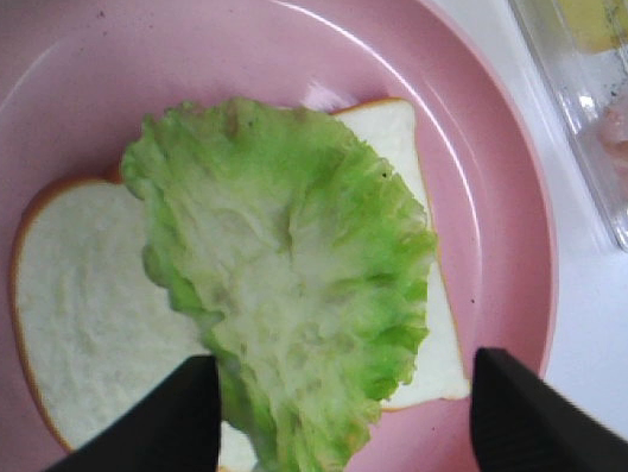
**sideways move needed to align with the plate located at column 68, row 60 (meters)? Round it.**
left 0.08

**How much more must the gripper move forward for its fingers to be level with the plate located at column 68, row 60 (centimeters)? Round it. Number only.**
7

